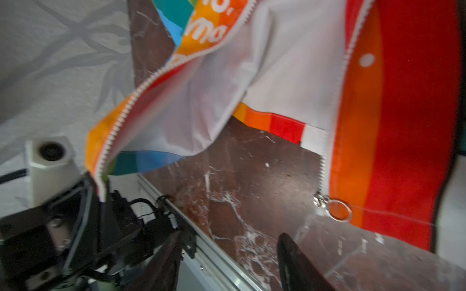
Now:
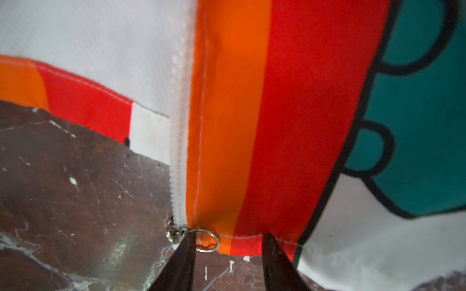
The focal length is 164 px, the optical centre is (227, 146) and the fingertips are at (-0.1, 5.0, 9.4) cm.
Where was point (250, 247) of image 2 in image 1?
[381, 223]
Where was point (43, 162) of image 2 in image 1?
[257, 155]
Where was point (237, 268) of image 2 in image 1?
[370, 250]
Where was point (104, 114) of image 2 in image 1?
[291, 130]
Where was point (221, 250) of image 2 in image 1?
[354, 221]
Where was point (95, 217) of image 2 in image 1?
[273, 187]
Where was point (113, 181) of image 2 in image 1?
[288, 165]
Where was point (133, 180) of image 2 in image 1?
[299, 164]
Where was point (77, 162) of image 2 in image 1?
[272, 155]
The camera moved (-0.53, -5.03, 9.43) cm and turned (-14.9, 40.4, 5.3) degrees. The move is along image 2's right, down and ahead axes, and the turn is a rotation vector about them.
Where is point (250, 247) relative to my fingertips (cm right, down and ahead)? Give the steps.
Match in image 1: (381, 223)
Lens distortion: small
Without the rotation = (381, 223) rotated by (14.9, -40.4, -5.3) degrees = (234, 156)
Parallax in y = 156 - 247 = -91 px
Pixels from centre = 156 - 146 = 10 px
Depth = (focal length · move down - pixels from centre · move ahead) / parallax = (164 · (-5.03) - 10 · 9.43) / (-91) = (-824.92 - 94.3) / (-91) = -919.22 / (-91) = 10.1 cm
Right of the camera ≈ 1.4 cm
Down from the camera ≈ 5.8 cm
From the fingertips = (right, down, depth) - fingertips = (1.4, 5.8, 10.1) - (-0.1, 5.0, 9.4) = (1.5, 0.8, 0.7) cm
Is that point where the fingertips would close? yes
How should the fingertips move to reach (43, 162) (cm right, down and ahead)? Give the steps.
Match in image 1: (257, 155)
Lens distortion: small
Without the rotation = (257, 155) rotated by (14.9, -40.4, -5.3) degrees = (129, 111)
Parallax in x = 129 - 43 = 86 px
Pixels from centre = 129 - 227 = -98 px
Depth = (focal length · move right - pixels from centre · move ahead) / parallax = (164 · (-0.53) - (-98) · 9.43) / 86 = (-86.92 - (-924.14)) / 86 = 837.22 / 86 = 9.7 cm
Right of the camera = (x - centre x) · depth / focal length = (43 - 227) · 9.7 / 164 = -10.9 cm
Down from the camera = (y - centre y) · depth / focal length = (162 - 146) · 9.7 / 164 = 0.9 cm
From the fingertips = (right, down, depth) - fingertips = (-10.9, 0.9, 9.7) - (-0.1, 5.0, 9.4) = (-10.8, -4.1, 0.3) cm
Is that point where the fingertips would close? no
